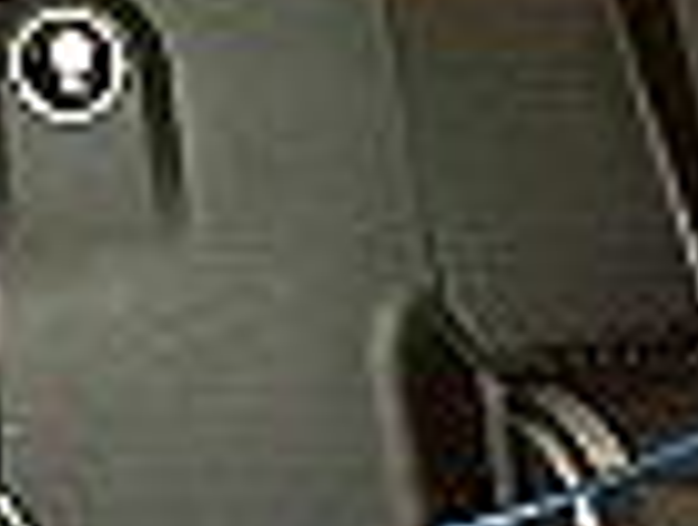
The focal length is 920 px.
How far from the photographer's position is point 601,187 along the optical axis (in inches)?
21.90

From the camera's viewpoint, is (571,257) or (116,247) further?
(571,257)

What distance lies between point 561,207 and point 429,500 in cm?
19.4

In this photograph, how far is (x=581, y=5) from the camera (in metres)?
0.593

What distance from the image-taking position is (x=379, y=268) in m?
0.464

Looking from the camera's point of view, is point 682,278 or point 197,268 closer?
point 197,268

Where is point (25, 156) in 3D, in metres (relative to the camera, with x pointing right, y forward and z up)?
(-0.151, 0.420, 0.050)

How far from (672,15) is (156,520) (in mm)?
415

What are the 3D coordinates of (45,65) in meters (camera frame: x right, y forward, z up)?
(-0.141, 0.415, 0.092)

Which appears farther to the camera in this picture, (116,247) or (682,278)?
(682,278)

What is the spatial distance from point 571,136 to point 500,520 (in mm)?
249

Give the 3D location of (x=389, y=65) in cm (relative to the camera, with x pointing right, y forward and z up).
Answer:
(2.2, 48.8, 10.6)

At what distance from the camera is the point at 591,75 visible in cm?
57.6

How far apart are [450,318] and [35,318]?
203 millimetres

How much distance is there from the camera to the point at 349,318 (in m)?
0.454

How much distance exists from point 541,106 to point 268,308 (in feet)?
0.738

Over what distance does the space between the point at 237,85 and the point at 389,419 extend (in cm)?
18.2

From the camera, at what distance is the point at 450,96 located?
540 millimetres

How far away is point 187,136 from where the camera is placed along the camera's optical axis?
1.467 feet

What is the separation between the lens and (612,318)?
0.535 m

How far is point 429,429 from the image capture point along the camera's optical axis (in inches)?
17.73
